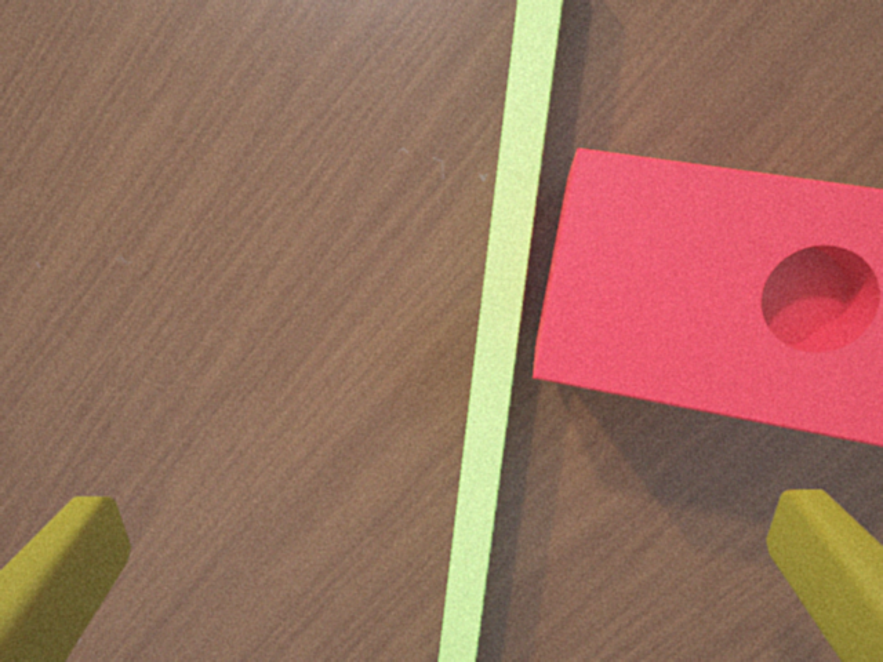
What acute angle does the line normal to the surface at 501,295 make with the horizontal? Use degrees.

90

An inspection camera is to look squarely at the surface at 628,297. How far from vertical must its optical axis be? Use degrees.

0

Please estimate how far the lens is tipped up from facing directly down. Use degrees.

13

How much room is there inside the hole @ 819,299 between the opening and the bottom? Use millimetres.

11

